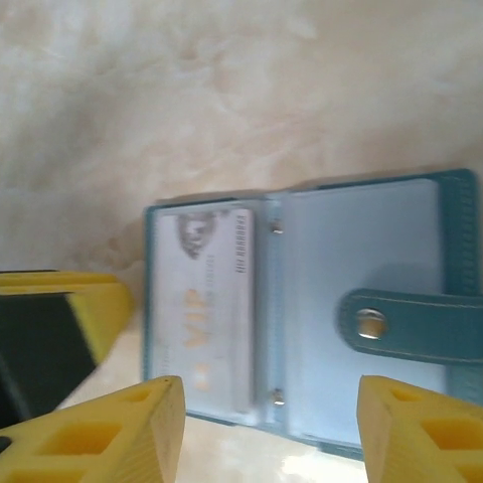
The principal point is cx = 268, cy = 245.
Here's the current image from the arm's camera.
> Tell me the x, y, z offset in cm from the gripper's fingertips to the credit card, along camera axes x right, y down, z forward.
(-3.1, -0.7, 8.7)
